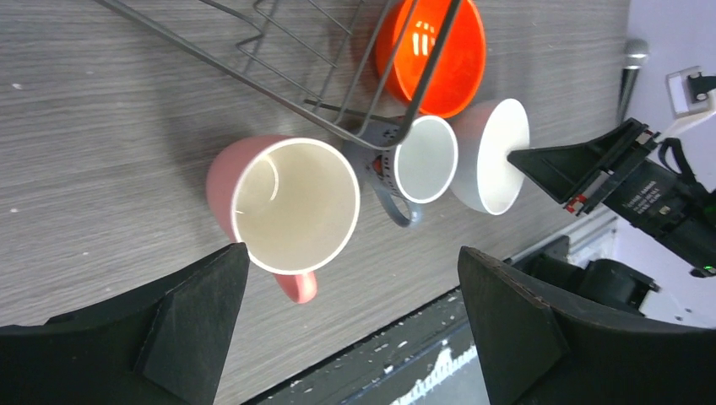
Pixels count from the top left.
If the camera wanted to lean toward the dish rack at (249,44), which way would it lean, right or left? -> left
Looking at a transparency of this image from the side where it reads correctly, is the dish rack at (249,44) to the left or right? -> left
